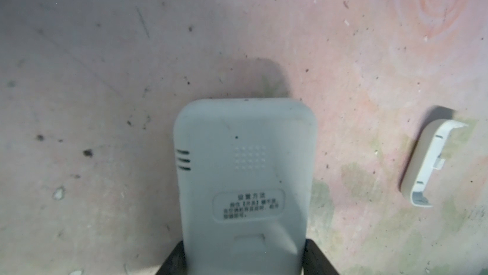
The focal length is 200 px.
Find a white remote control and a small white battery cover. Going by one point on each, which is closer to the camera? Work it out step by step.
White remote control: pixel (244, 174), depth ≈ 7.1 cm
Small white battery cover: pixel (430, 161), depth ≈ 13.2 cm
Depths: 7.1 < 13.2
Answer: white remote control
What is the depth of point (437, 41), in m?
0.11
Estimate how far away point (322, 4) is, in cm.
8.3
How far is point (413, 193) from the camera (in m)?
0.14
